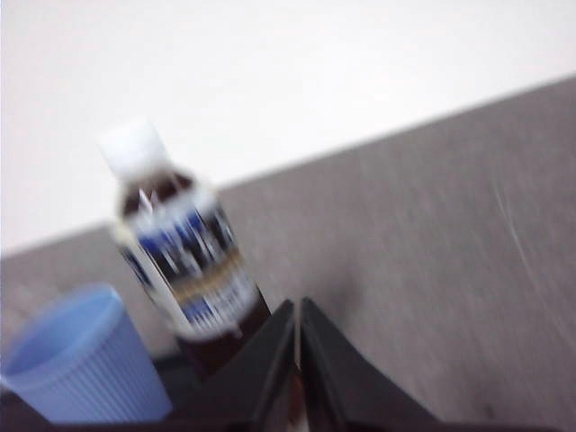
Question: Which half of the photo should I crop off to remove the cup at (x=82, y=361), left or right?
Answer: left

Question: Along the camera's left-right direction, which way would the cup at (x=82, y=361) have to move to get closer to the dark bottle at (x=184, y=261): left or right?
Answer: right

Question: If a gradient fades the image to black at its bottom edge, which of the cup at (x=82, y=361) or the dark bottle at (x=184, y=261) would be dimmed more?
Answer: the cup

